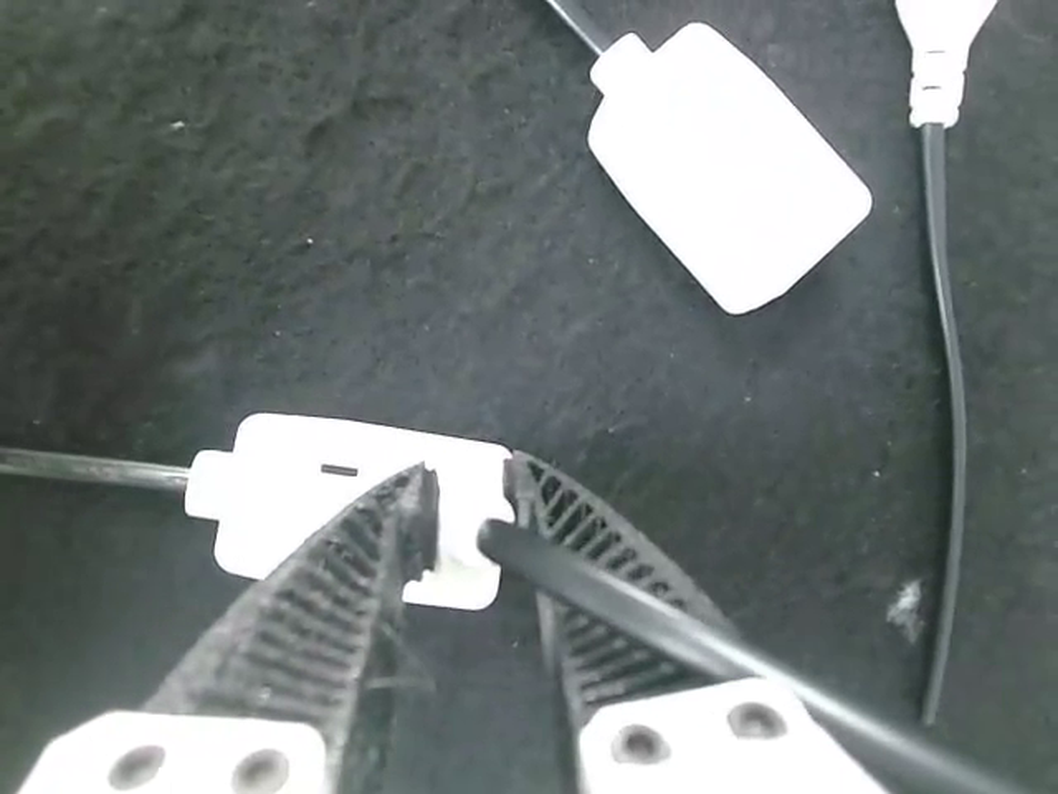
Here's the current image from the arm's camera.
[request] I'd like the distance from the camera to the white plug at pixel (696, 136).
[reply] 13.9 centimeters
